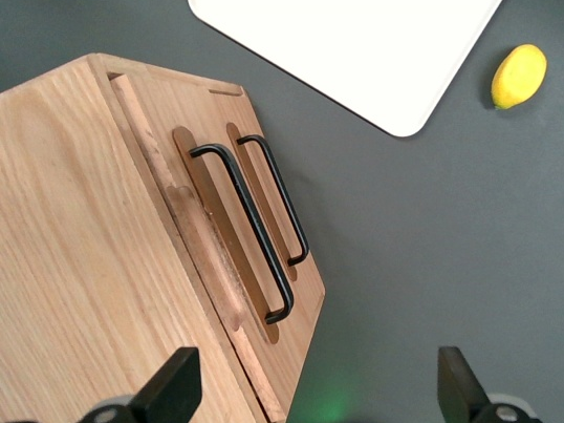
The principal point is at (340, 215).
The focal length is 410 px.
quick one: x, y, z of the handle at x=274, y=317 from the camera in centimeters? axes x right, y down, z forward.
=> (-6.0, 9.2, 36.4)
xyz of the lemon relative to the camera, in centimeters, axes x right, y down, z forward.
=> (22.7, -17.8, 50.7)
